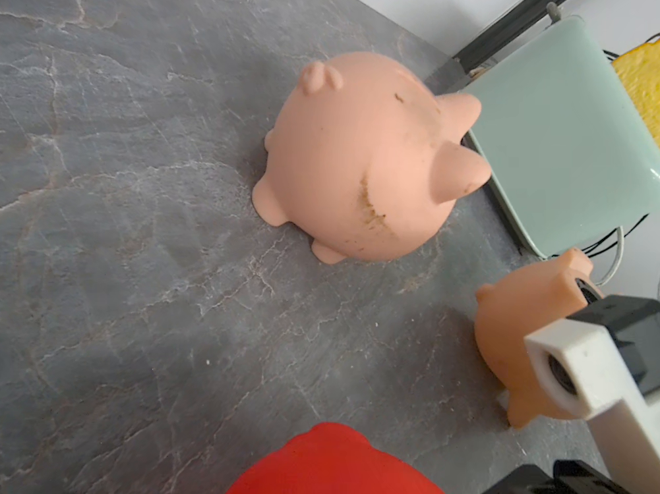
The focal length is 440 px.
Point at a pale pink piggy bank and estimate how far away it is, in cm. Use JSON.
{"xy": [370, 173], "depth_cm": 21.9}
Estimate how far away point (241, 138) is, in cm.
28.1
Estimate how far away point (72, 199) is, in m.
0.189
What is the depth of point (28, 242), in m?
0.171
